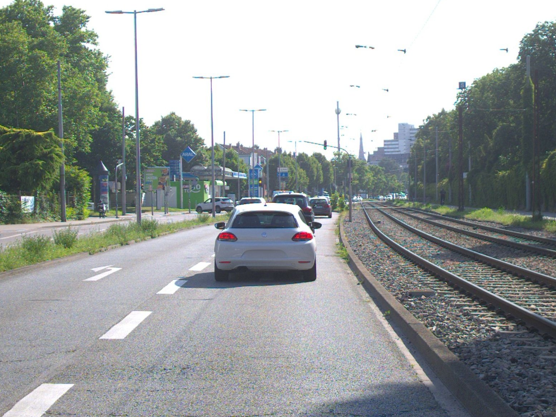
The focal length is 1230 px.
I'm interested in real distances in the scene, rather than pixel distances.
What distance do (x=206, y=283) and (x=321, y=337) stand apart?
8.82 m

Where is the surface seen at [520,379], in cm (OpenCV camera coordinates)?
(191, 133, 968)

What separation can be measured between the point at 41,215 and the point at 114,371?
6789 cm

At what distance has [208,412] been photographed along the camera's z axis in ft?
28.7

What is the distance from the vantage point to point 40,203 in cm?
7646

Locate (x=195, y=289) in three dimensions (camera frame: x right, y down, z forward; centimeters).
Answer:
(-136, 134, 2042)

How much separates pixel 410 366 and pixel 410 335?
2327 millimetres

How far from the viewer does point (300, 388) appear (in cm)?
990

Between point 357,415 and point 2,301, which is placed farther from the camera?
point 2,301

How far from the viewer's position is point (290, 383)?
10.1 meters

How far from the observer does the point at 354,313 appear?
53.3 ft

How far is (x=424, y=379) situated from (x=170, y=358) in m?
2.78

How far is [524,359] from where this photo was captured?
1091 cm

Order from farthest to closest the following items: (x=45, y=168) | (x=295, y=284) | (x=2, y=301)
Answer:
(x=45, y=168)
(x=295, y=284)
(x=2, y=301)

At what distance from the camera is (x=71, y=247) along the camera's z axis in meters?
30.0

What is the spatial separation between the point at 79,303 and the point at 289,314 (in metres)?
3.44

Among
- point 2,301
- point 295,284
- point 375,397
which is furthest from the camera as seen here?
point 295,284

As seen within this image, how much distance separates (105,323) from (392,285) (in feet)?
22.9

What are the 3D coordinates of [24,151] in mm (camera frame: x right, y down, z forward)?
(-16416, -3643, 79990)

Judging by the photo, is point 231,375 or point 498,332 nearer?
point 231,375

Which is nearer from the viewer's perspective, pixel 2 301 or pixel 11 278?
pixel 2 301

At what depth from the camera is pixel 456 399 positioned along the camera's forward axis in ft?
31.1

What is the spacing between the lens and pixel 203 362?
38.1 ft
